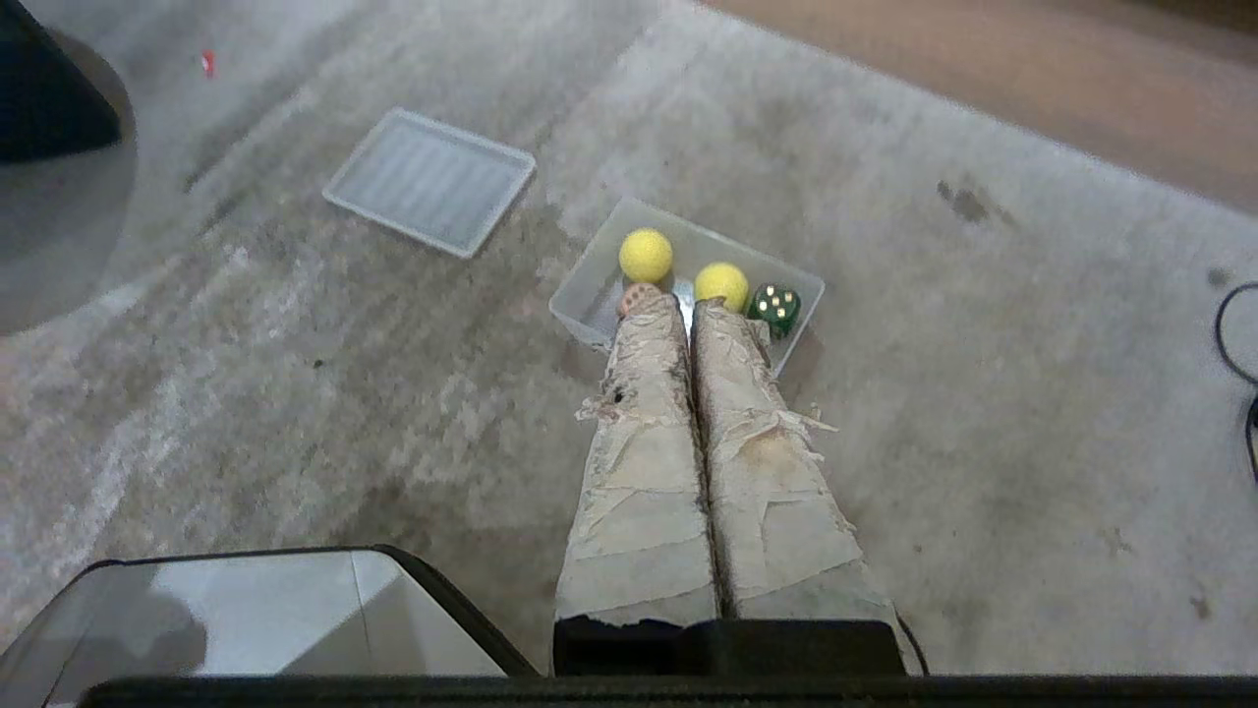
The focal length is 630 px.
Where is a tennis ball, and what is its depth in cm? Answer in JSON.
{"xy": [644, 249], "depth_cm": 76.6}
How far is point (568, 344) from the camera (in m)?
0.791
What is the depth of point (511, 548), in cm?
69.8
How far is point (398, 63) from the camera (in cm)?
104.4
